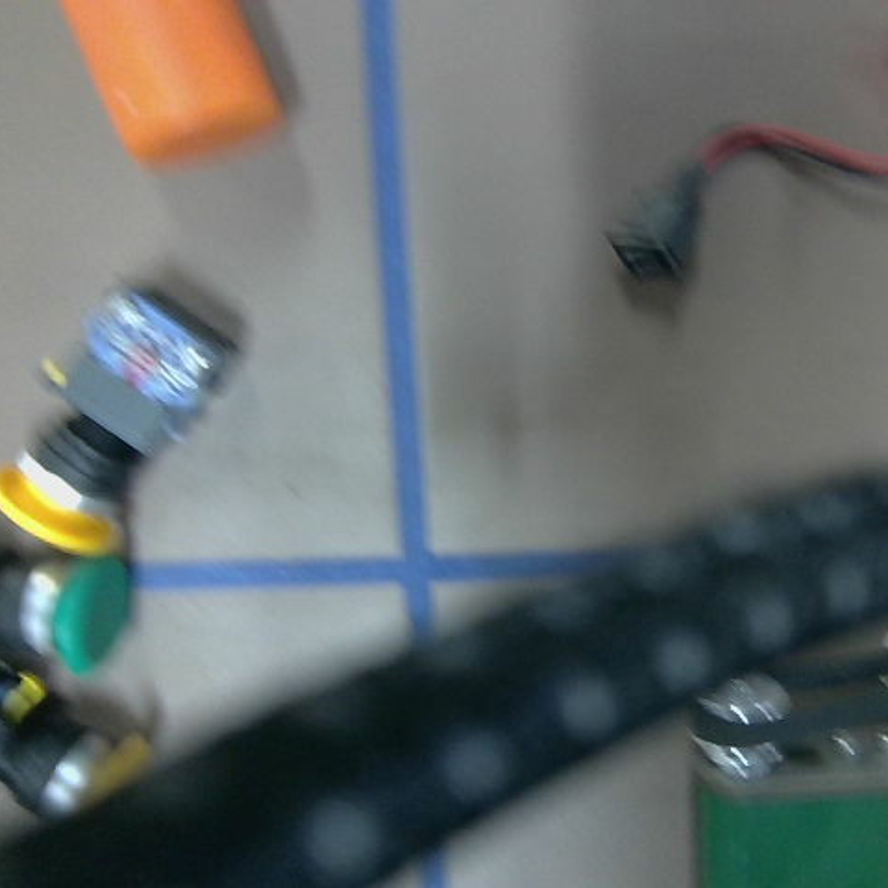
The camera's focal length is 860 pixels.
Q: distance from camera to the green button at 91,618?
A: 0.287 m
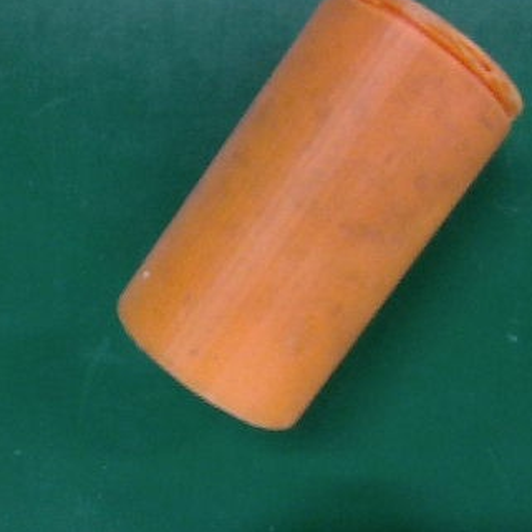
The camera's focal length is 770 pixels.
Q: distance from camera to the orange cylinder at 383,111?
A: 0.133 m
